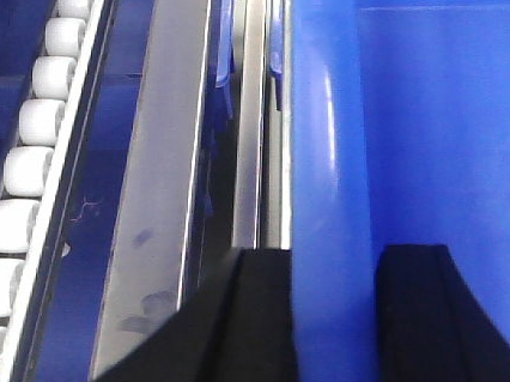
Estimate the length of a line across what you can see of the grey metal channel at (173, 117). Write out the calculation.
Real size ≈ 3.9 cm
Opposite edges: (136, 111), (202, 123)
Size in pixels = √((202 - 136)² + (123 - 111)²) = 67 px
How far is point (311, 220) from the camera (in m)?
0.10
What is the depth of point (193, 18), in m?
0.39
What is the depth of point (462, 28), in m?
0.33
